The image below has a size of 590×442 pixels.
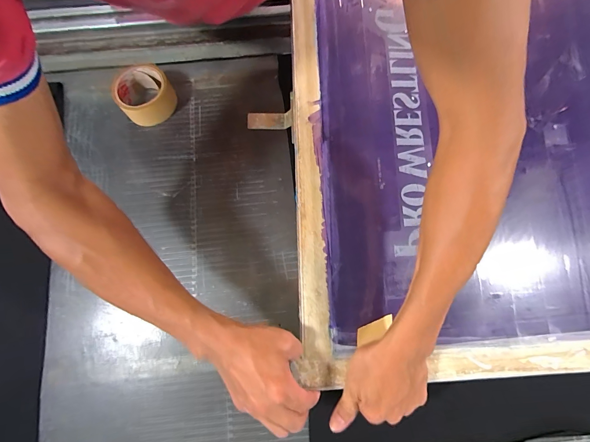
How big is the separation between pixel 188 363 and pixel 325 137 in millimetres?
387

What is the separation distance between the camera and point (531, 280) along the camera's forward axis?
40.7 centimetres

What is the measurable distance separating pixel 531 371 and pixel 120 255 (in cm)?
51.8

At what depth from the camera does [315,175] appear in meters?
0.42

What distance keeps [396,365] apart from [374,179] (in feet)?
0.78

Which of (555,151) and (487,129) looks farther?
(555,151)

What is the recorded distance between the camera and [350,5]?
0.46 meters

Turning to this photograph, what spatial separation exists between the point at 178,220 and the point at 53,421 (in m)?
0.33

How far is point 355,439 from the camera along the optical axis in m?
0.43

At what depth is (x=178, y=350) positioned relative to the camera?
447mm

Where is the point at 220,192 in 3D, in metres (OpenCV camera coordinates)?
(-0.128, -0.049, 0.509)

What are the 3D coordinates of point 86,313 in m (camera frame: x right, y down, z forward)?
(-0.319, 0.142, 0.457)

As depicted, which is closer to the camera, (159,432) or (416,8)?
(416,8)

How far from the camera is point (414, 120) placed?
43.7 cm

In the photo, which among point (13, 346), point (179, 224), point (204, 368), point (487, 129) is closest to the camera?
point (487, 129)

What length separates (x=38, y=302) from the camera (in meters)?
0.80

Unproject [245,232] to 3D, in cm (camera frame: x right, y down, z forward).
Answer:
(-8.2, 1.9, 49.5)

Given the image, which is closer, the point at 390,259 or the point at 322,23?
the point at 390,259

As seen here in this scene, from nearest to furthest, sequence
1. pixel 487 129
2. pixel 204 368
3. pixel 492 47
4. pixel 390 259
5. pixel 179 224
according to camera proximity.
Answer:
pixel 492 47 → pixel 487 129 → pixel 390 259 → pixel 204 368 → pixel 179 224

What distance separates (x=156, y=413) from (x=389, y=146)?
0.51 metres

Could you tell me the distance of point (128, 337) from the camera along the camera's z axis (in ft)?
1.47

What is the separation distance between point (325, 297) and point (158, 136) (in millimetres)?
406

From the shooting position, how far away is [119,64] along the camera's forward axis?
571mm
